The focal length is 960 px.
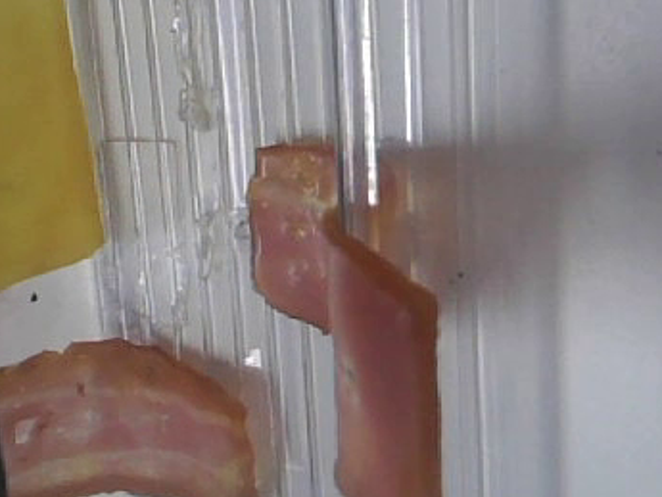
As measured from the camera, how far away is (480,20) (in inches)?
7.78

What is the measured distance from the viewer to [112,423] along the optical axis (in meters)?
0.28

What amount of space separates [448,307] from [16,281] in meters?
0.11

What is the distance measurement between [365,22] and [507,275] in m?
0.07

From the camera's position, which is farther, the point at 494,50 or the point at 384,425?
the point at 494,50

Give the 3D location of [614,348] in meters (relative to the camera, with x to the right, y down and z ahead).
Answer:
(0.060, 0.021, 0.202)

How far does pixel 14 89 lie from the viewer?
24.6 cm

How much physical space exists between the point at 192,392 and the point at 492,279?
0.10 meters

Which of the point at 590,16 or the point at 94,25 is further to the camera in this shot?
the point at 94,25

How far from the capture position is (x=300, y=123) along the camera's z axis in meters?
0.23

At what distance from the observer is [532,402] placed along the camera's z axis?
0.715 ft

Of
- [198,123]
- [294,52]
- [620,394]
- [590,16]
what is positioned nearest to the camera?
[590,16]

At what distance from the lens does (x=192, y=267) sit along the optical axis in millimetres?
268

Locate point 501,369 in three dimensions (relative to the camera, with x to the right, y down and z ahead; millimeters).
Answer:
(39, 27, 220)

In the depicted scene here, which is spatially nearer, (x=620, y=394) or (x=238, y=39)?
(x=620, y=394)

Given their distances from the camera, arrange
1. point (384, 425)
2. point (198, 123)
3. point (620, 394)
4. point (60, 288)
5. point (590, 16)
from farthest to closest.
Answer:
point (60, 288) > point (198, 123) > point (620, 394) > point (590, 16) > point (384, 425)

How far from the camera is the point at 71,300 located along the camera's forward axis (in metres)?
0.29

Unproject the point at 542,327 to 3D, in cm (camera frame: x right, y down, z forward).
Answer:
(4.6, 1.7, 21.1)

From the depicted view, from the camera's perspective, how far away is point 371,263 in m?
0.14

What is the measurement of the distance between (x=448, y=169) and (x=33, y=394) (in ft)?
0.44

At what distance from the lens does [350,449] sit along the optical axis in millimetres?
158

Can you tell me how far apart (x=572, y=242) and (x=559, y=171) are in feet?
0.05

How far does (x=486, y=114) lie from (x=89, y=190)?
0.12 metres
